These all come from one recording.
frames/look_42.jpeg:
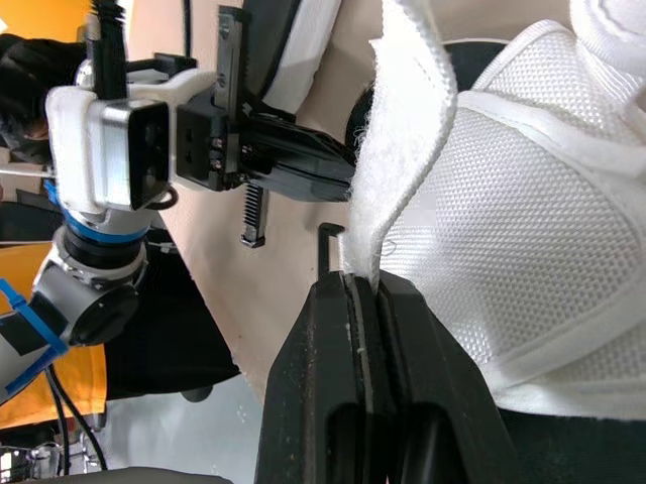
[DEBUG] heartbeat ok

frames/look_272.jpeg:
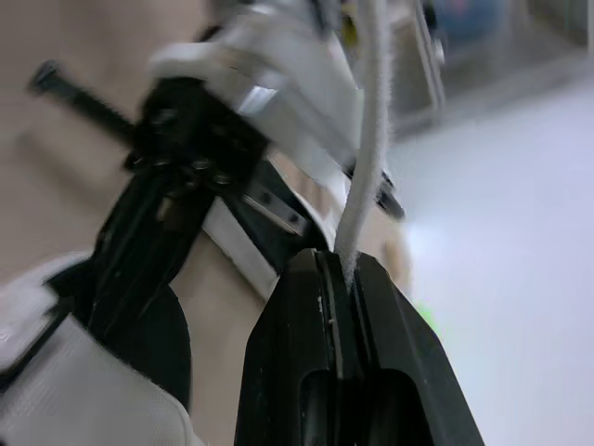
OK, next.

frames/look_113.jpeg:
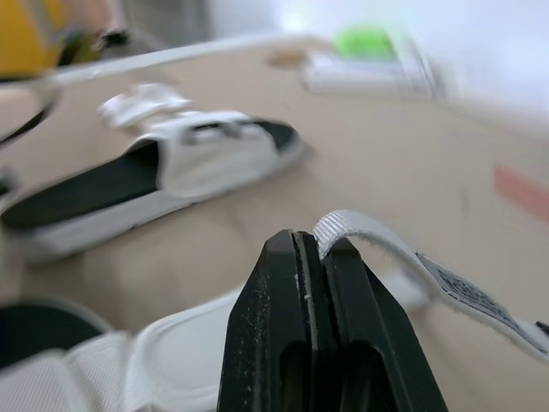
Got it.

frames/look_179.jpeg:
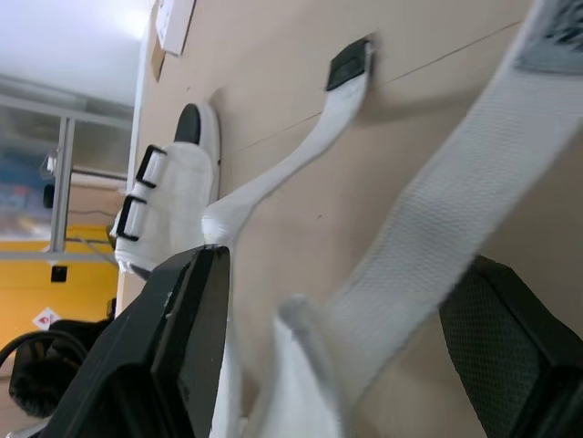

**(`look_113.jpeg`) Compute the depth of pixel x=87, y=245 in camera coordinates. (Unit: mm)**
Looks like 252 millimeters.

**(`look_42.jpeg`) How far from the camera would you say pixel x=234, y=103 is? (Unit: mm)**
The depth is 182 millimeters.

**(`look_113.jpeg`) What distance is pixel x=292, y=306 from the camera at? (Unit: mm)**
The camera is 62 millimeters from pixel x=292, y=306.

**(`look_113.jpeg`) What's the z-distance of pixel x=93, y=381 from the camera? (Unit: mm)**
Maybe 136 millimeters.

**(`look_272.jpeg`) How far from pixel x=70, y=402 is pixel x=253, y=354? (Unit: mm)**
Straight line: 82 millimeters.

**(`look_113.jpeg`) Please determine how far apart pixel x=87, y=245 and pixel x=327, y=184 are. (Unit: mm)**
About 202 millimeters, straight-line.

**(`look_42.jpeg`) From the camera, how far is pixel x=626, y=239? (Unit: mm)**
Somewhere near 104 millimeters.

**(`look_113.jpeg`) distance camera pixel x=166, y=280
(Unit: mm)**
Close to 224 millimeters.

